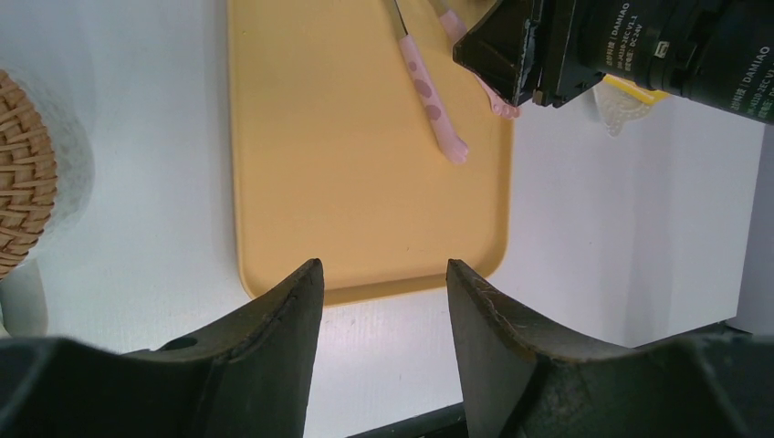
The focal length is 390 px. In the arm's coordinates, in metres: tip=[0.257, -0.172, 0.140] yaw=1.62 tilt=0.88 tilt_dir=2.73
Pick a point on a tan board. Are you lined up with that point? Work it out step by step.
Tan board: at (356, 198)
Where the gripper would land if lowered vertically: (293, 227)
Offset right in the image ≈ 0.046 m
Offset up in the image ≈ 0.018 m
Image right, in the arm's axes = (cos(yaw), sin(yaw)) = (cos(1.62), sin(1.62)) = (-0.049, 0.999)
Image up, in the arm's axes = (-sin(yaw), cos(yaw)) = (-0.999, -0.049)
Move = offset right * image right + offset up * image up = 0.046 * (-0.049, 0.999) + 0.018 * (-0.999, -0.049) = (-0.020, 0.045) m
Target = tip + move = (0.257, -0.172) + (-0.020, 0.045) = (0.237, -0.127) m
Distance to move = sqrt((-0.020)^2 + 0.045^2) = 0.049 m
Lined up (within 0.02 m)? 0.049 >= 0.02, so no
